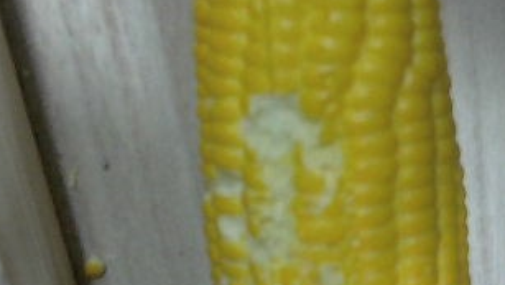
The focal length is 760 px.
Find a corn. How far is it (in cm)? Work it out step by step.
Position in the image: (336, 206)
Opposite edges: (200, 107), (448, 93)
Apparent size = sqrt((448 - 200)^2 + (107 - 93)^2) = 248 px
Actual size: about 4.0 cm
Depth = focal length * actual size / apparent size = 760 * 4.0 / 248 = 12.3 cm
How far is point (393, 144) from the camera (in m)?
0.12
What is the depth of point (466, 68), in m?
0.17
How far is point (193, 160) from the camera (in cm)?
16.3
